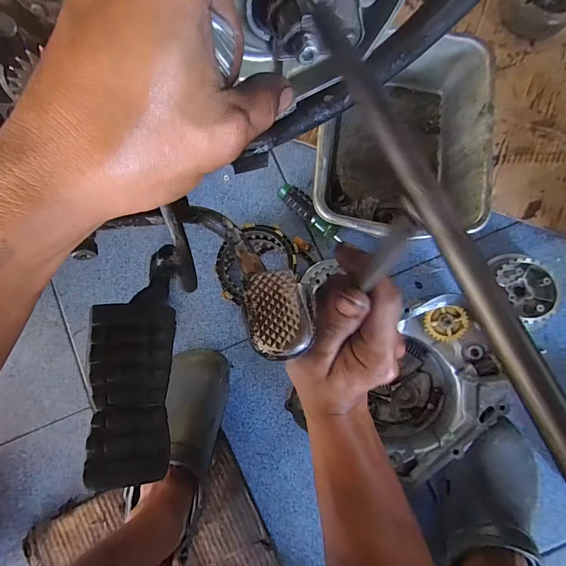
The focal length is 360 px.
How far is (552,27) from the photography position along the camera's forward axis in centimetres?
58.0

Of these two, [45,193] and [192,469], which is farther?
[192,469]

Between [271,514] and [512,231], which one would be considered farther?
[512,231]

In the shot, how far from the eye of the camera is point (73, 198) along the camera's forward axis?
10.5 cm

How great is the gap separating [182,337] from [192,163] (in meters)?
0.44

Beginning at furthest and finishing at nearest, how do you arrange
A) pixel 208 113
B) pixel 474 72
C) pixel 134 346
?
pixel 474 72 > pixel 134 346 > pixel 208 113

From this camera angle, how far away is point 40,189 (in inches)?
3.98

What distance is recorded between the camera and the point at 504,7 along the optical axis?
0.59m

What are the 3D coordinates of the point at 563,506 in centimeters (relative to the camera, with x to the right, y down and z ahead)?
(36.3, 29.2, 52.9)

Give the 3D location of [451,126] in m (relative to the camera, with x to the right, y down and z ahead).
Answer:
(0.245, -0.234, 0.545)

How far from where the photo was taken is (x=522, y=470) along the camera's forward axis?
47.6cm

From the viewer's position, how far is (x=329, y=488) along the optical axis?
287 mm

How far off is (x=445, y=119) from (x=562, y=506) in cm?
55.7

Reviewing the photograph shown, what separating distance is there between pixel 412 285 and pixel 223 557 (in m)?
0.45

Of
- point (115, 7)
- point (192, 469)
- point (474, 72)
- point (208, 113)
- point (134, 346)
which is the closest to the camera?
point (115, 7)

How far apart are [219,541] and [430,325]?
397mm

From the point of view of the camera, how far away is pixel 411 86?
0.56 meters

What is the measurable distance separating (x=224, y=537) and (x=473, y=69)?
720 millimetres

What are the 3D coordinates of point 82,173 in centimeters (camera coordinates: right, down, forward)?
(-6.2, -3.4, 10.3)

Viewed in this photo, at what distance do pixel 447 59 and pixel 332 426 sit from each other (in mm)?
527

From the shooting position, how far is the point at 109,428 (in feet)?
0.61

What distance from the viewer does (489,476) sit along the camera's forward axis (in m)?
0.45

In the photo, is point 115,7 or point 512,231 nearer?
point 115,7
